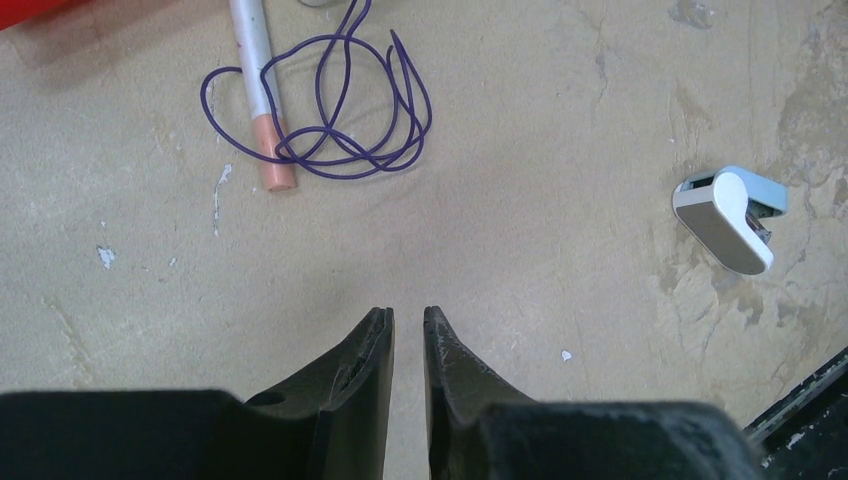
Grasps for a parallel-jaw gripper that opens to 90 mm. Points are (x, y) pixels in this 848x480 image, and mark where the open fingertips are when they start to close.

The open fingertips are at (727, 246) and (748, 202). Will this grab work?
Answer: No

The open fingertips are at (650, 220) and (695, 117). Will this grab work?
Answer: No

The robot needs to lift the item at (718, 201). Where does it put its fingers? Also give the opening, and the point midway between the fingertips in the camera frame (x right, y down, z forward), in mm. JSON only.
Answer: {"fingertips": [[710, 155], [734, 293]], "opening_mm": 84, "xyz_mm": [174, -12, 254]}

